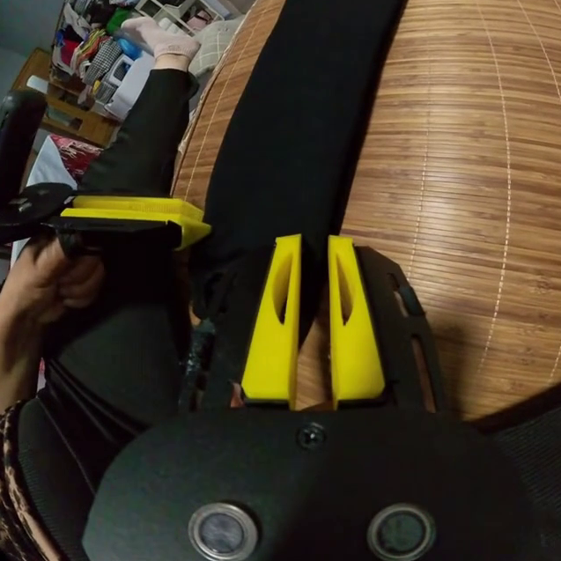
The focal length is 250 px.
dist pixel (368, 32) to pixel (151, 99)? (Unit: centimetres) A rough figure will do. about 50 centimetres
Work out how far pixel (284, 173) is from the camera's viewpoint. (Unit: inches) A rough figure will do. about 9 inches
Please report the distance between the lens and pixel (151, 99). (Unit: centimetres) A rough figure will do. about 44 centimetres
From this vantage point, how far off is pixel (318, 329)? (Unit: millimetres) about 221 millimetres
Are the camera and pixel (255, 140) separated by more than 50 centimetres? no
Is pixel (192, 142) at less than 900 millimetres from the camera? yes
